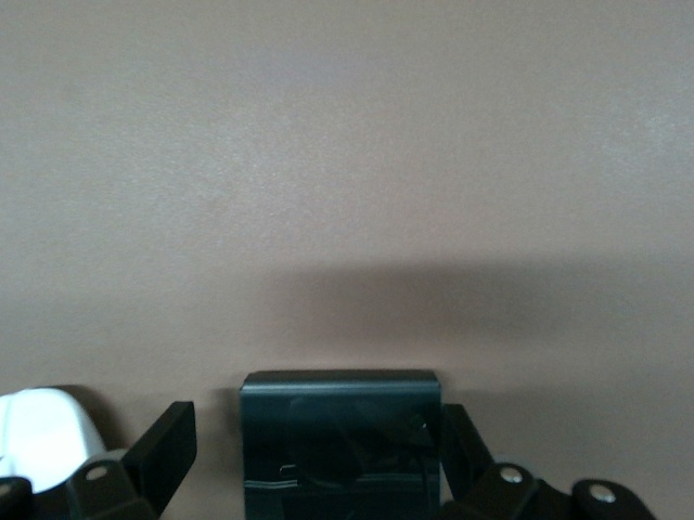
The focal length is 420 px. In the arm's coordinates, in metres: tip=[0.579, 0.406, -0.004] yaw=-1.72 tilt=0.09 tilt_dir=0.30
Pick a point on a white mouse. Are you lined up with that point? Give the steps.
White mouse: at (49, 436)
Going straight down, the gripper lands at: (322, 414)
Error right in the image ≈ -0.098 m
Error up in the image ≈ -0.002 m
Image right, in the arm's axes = (cos(yaw), sin(yaw)) = (cos(-1.72), sin(-1.72)) = (-0.149, -0.989)
Image up, in the arm's axes = (-sin(yaw), cos(yaw)) = (0.989, -0.149)
Move = error right * image right + error up * image up = -0.098 * (-0.149, -0.989) + (-0.002) * (0.989, -0.149) = (0.013, 0.097) m
Target = tip + move = (0.579, 0.406) + (0.013, 0.097) = (0.592, 0.503) m
Distance to move = sqrt(0.013^2 + 0.097^2) = 0.098 m
Lined up (within 0.02 m)? 0.098 >= 0.02, so no
